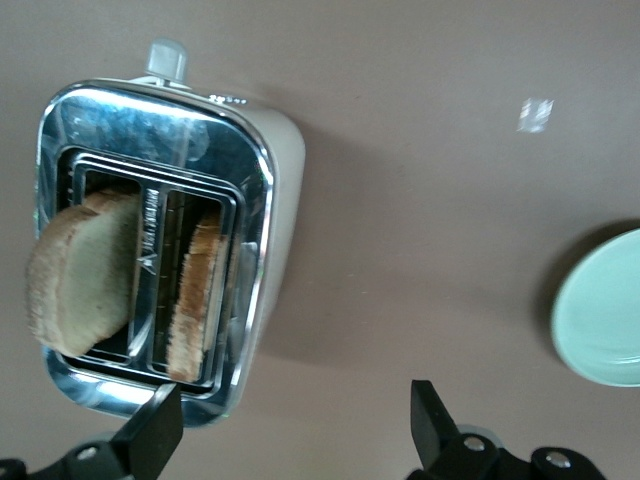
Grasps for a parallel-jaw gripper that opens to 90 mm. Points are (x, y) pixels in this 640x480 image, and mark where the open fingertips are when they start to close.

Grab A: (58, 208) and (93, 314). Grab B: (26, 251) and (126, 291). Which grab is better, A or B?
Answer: B

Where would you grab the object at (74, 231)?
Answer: [[24, 257], [128, 287]]

